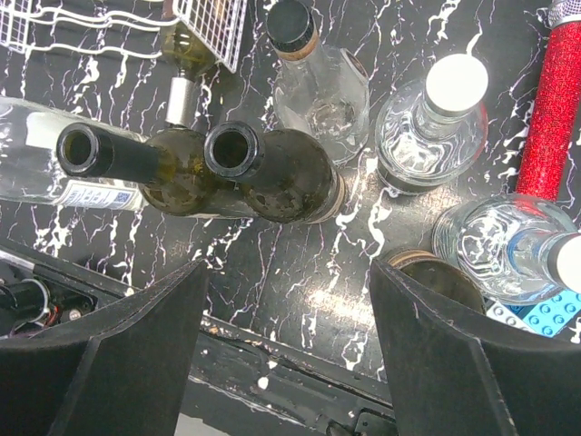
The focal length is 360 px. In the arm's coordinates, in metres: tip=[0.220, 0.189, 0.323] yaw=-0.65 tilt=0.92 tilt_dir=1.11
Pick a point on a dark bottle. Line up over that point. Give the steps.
Dark bottle: at (291, 183)
Where the gripper would land: (348, 246)
Error right in the image ~ -0.021 m
Error up in the image ~ 0.048 m
Image right, in the arm's axes = (cos(yaw), sin(yaw)) = (cos(-0.65), sin(-0.65)) = (0.796, -0.605)
Image up, in the arm's axes = (-sin(yaw), cos(yaw)) = (0.605, 0.796)
Move = error right * image right + error up * image up = -0.021 * (0.796, -0.605) + 0.048 * (0.605, 0.796) = (0.012, 0.051) m
New position = tip + move = (0.220, 0.189) + (0.012, 0.051) = (0.232, 0.240) m
Length of the move = sqrt(0.012**2 + 0.051**2) = 0.052 m
Lined up before the move (within 0.02 m)? 0.052 >= 0.02, so no
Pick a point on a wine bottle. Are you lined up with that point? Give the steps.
Wine bottle: at (178, 185)
Where the gripper would land: (348, 246)
Error right in the image ~ -0.112 m
Error up in the image ~ 0.052 m
Image right, in the arm's axes = (cos(yaw), sin(yaw)) = (cos(-0.65), sin(-0.65)) = (0.796, -0.605)
Image up, in the arm's axes = (-sin(yaw), cos(yaw)) = (0.605, 0.796)
Move = error right * image right + error up * image up = -0.112 * (0.796, -0.605) + 0.052 * (0.605, 0.796) = (-0.058, 0.109) m
New position = tip + move = (0.220, 0.189) + (-0.058, 0.109) = (0.162, 0.298) m
Length of the move = sqrt((-0.058)**2 + 0.109**2) = 0.123 m
Lined up (within 0.02 m)? 0.123 >= 0.02, so no
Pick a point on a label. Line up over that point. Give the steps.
Label: at (82, 194)
Where the gripper would land: (348, 246)
Error right in the image ~ -0.262 m
Error up in the image ~ 0.055 m
Image right, in the arm's axes = (cos(yaw), sin(yaw)) = (cos(-0.65), sin(-0.65)) = (0.796, -0.605)
Image up, in the arm's axes = (-sin(yaw), cos(yaw)) = (0.605, 0.796)
Move = error right * image right + error up * image up = -0.262 * (0.796, -0.605) + 0.055 * (0.605, 0.796) = (-0.175, 0.202) m
New position = tip + move = (0.220, 0.189) + (-0.175, 0.202) = (0.045, 0.391) m
Length of the move = sqrt((-0.175)**2 + 0.202**2) = 0.267 m
Lined up before the move (within 0.02 m)? 0.267 >= 0.02, so no
